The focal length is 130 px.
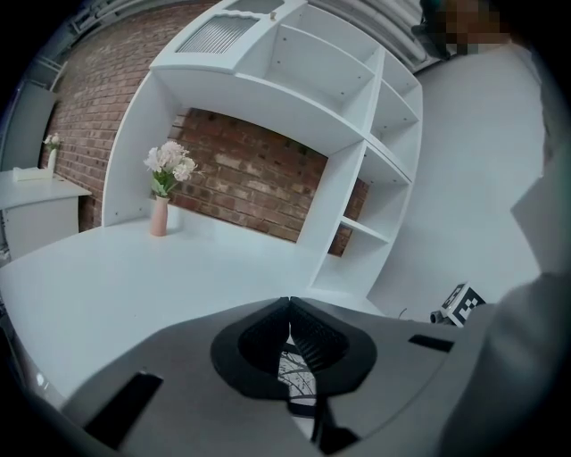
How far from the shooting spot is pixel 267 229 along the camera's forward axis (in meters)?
0.649

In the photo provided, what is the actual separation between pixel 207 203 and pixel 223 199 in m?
0.078

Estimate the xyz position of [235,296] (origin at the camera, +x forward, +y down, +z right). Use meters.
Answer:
(0.278, 0.151, -0.121)

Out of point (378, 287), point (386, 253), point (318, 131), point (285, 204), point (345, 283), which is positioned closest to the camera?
point (318, 131)

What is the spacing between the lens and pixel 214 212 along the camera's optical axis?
57.3 centimetres

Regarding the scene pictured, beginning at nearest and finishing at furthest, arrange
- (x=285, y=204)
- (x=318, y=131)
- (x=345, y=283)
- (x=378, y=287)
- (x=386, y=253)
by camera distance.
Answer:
(x=318, y=131)
(x=386, y=253)
(x=345, y=283)
(x=285, y=204)
(x=378, y=287)

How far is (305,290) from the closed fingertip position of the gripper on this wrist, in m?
0.331

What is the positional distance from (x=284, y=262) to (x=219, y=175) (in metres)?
0.483

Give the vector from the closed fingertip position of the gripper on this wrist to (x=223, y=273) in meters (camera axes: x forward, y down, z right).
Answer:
(0.232, 0.065, -0.187)

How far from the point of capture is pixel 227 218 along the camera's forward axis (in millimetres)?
592

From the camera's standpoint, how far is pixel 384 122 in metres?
0.488

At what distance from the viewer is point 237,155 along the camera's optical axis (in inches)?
21.08

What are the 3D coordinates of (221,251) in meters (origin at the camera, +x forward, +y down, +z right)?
(0.455, 0.075, -0.241)

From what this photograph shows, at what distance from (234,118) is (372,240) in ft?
2.692

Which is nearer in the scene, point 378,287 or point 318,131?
point 318,131

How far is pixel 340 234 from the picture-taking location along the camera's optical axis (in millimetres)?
737

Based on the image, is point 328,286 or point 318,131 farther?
point 328,286

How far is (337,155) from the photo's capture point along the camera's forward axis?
465 millimetres

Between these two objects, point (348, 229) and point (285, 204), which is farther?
point (348, 229)

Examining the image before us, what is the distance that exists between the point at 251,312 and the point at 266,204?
1.886 ft

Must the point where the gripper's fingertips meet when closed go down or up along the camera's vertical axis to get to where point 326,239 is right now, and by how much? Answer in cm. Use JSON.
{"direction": "up", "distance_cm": 2.6}

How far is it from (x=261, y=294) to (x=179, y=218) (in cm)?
46.1

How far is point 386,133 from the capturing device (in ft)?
1.763

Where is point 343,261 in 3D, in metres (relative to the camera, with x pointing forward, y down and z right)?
(0.653, 0.161, 0.284)

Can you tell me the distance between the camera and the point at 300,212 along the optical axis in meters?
0.665

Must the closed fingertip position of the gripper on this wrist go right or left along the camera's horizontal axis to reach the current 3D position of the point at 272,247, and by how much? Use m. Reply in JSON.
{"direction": "left", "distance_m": 0.078}

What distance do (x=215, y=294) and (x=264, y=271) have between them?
197 mm
